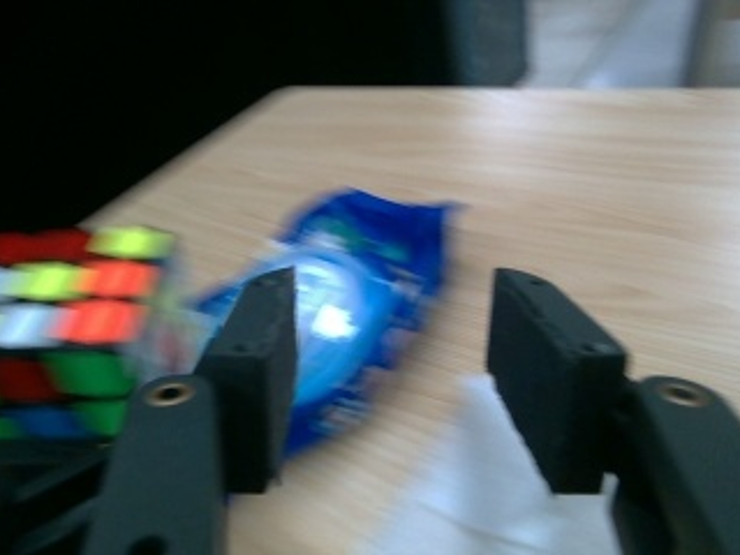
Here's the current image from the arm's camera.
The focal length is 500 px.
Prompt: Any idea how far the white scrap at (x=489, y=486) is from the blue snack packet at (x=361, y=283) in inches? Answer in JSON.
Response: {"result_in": 5}

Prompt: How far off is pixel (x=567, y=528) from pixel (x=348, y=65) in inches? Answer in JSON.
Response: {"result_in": 55}

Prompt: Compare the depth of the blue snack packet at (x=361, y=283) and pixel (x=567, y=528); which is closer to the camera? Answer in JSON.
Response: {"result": "pixel (x=567, y=528)"}

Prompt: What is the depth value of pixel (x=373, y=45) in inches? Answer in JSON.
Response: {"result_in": 53}

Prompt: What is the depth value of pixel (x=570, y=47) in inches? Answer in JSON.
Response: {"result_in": 85}

